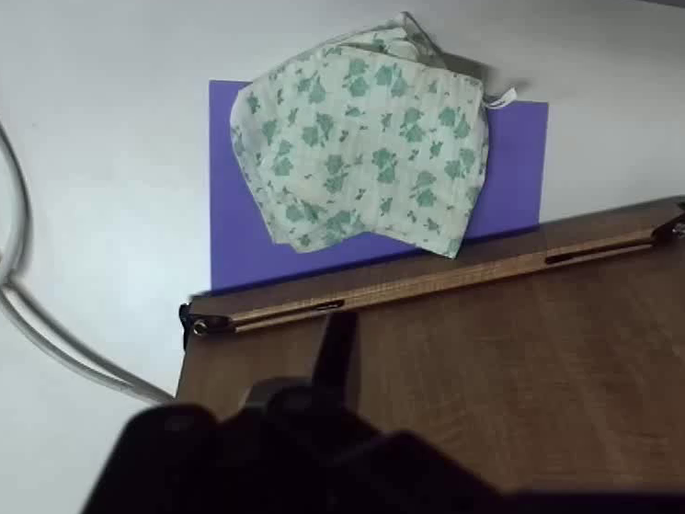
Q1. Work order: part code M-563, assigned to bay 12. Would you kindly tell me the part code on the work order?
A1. The part code on the work order is M-563.

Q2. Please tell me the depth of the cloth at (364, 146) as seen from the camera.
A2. around 49.4 centimetres

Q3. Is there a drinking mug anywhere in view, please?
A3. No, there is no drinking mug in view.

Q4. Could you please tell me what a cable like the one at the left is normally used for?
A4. A cable is normally used to carry electrical power or signals between devices.

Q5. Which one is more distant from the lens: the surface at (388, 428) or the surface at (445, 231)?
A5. the surface at (445, 231)

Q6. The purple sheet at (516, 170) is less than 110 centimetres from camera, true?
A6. yes

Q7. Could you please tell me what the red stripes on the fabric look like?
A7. It has a green leafy print, not red stripes.

